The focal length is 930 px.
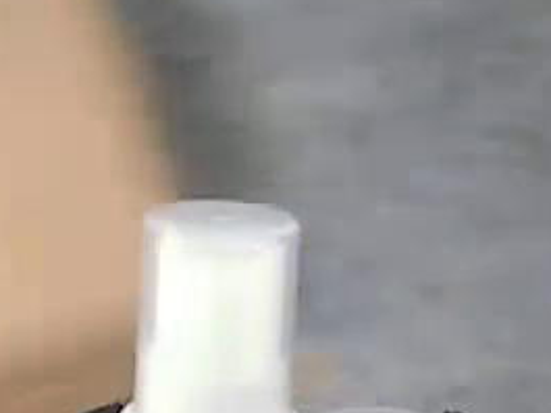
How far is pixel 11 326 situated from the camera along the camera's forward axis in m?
0.26

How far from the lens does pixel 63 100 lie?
9.88 inches

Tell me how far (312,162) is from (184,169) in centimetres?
3.4

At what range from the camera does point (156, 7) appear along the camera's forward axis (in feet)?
0.79

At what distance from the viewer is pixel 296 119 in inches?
9.35

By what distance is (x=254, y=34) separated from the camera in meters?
0.24

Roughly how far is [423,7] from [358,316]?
78 millimetres

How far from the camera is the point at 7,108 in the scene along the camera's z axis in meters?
0.25

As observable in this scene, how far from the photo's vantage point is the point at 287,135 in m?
0.24

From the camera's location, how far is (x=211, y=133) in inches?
9.47

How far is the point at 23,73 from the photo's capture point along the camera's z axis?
9.90 inches

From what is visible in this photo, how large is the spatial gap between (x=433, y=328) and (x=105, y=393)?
0.300 ft

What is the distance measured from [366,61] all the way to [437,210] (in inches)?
1.61

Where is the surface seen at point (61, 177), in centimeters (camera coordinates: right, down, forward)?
(-5.7, -0.8, 25.2)

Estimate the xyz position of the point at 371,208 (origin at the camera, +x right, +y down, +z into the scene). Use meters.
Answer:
(0.024, 0.001, 0.236)

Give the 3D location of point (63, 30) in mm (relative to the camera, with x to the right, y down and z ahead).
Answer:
(-55, -46, 250)

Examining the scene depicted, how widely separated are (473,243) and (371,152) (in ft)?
0.11
